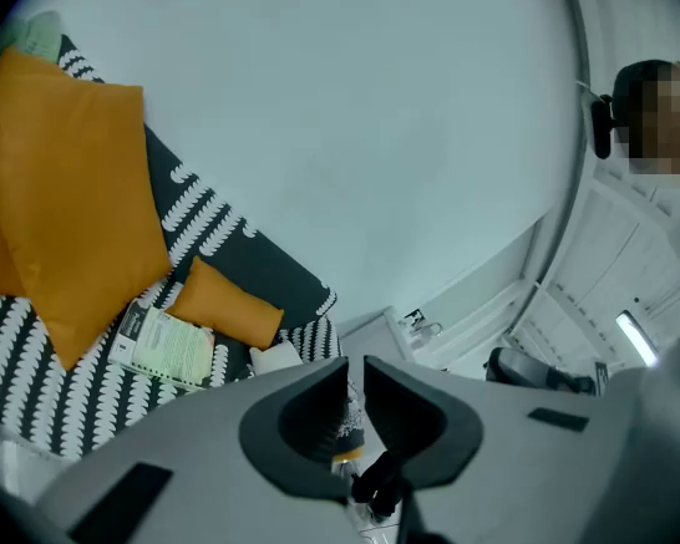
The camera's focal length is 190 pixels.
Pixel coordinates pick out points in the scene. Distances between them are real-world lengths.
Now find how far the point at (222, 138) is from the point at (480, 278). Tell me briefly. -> Roughly 222.0 centimetres.
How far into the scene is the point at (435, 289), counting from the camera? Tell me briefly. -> Close to 117.8 centimetres.
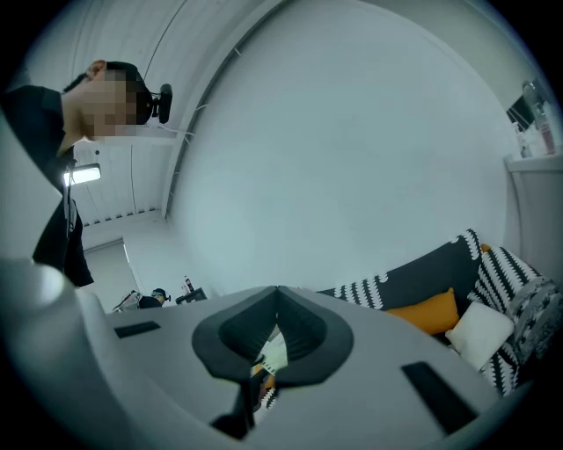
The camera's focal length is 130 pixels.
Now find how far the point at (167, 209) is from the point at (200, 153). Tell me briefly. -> Roughly 204.8 centimetres.
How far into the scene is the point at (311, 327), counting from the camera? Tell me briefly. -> Close to 6.4 centimetres.
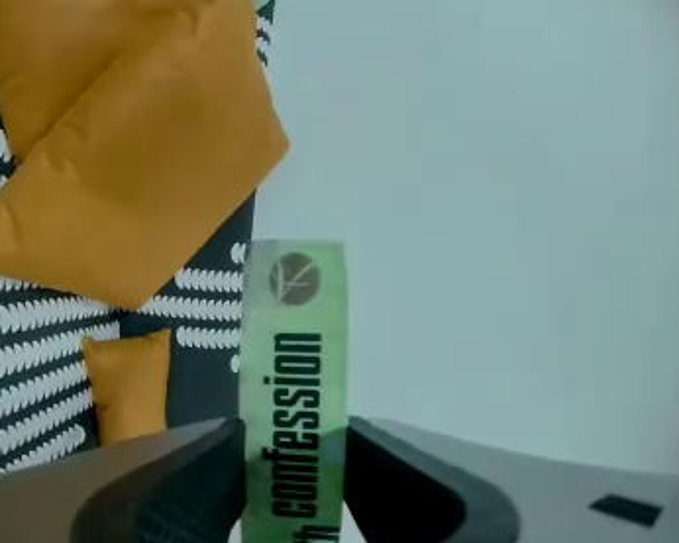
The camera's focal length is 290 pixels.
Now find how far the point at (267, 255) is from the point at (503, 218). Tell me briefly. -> Roughly 43.8 centimetres.
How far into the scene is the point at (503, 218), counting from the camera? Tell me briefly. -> Close to 43.3 centimetres.
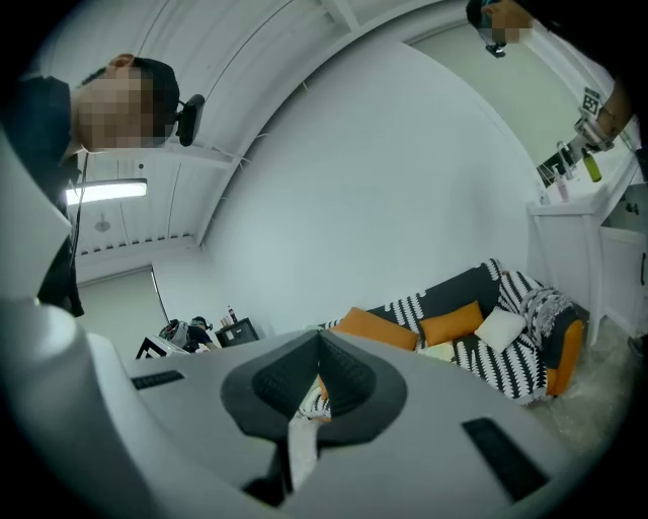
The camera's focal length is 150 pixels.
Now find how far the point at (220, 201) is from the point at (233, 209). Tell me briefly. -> Roughly 51.2 centimetres.
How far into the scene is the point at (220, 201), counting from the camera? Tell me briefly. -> Close to 218.8 centimetres.
